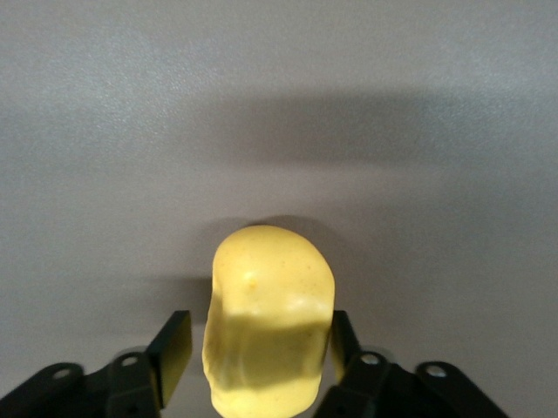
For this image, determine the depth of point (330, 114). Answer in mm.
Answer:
148 mm.
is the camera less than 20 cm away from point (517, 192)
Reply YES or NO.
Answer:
YES.
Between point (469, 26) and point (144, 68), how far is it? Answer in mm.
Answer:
137 mm.
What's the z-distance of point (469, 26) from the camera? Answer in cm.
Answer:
13.9 cm.
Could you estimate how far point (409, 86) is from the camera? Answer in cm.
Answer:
14.6 cm.
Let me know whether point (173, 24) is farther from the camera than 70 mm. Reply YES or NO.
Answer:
YES.
